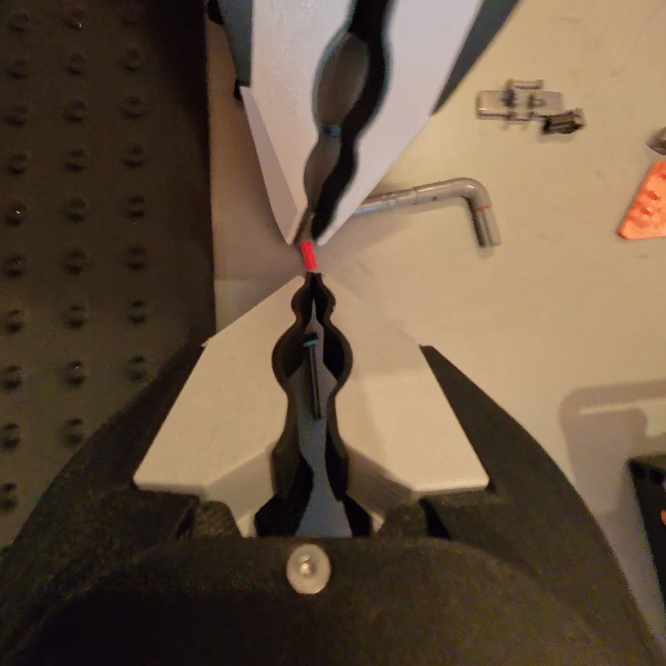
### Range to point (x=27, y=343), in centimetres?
That's 13.7 centimetres.

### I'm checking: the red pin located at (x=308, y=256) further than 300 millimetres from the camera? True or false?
False.

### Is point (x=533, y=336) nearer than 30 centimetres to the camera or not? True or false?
True.

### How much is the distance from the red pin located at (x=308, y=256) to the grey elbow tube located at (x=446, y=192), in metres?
They're about 0.068 metres apart.

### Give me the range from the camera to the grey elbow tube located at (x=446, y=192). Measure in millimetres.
166 millimetres.

